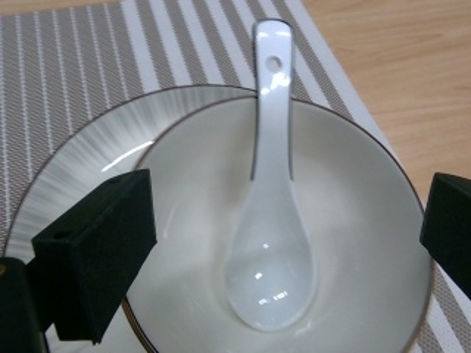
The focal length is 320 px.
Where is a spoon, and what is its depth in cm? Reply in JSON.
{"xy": [271, 221], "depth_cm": 14.4}
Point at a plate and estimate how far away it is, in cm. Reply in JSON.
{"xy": [86, 165], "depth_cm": 17.3}
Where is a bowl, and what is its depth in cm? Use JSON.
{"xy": [359, 177], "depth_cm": 13.9}
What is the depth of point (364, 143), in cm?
13.4
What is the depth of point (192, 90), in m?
0.188
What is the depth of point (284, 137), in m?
0.139
